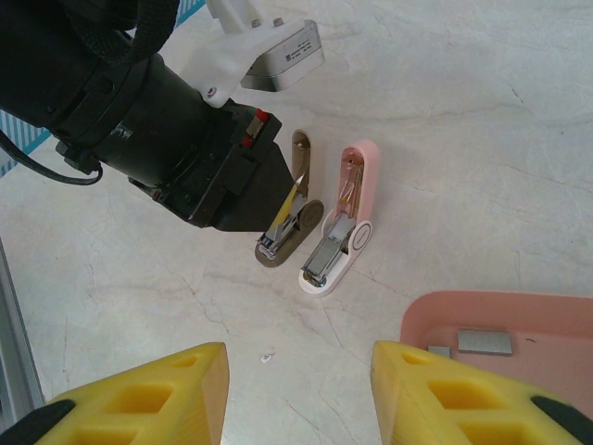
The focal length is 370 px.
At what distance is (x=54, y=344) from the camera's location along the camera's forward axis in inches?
13.03

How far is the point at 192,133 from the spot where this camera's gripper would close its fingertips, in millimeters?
124

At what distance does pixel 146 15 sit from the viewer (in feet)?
0.398

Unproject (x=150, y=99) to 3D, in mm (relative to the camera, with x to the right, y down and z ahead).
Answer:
(-61, -54, 157)

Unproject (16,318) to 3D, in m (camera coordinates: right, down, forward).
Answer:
(-0.282, 0.097, 0.368)

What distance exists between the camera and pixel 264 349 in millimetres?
257

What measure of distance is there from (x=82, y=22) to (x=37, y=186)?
0.458m

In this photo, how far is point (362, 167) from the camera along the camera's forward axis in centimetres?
23.1

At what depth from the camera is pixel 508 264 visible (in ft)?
0.747

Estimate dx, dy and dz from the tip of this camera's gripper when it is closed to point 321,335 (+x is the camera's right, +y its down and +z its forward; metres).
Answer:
(0.018, 0.041, 0.155)

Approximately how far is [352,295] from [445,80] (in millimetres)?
215

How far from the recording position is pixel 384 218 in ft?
0.907

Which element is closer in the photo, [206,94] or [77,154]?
[77,154]

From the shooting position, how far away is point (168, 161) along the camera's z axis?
0.174 metres

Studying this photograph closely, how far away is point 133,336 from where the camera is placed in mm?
303

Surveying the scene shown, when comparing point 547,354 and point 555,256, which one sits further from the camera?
point 555,256

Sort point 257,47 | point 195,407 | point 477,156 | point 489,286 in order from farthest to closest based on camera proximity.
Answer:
point 477,156, point 489,286, point 257,47, point 195,407

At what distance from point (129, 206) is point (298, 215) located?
0.217 m

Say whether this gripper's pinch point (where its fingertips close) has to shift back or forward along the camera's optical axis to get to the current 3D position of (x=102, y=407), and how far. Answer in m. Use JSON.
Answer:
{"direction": "back", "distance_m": 0.031}

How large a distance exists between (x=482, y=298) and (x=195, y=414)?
16.6 cm

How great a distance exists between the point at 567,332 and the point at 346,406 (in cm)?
12.9

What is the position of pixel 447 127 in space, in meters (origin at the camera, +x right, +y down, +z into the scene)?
(0.128, -0.079, 0.298)

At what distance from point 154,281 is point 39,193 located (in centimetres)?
27.6

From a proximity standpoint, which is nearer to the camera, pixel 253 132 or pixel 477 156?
pixel 253 132

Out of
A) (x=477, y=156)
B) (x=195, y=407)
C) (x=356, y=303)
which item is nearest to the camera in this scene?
(x=195, y=407)

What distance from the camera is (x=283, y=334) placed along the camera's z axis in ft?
0.847

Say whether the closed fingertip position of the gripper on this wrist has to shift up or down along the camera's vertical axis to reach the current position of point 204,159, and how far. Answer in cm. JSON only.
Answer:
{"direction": "up", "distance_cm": 6.6}
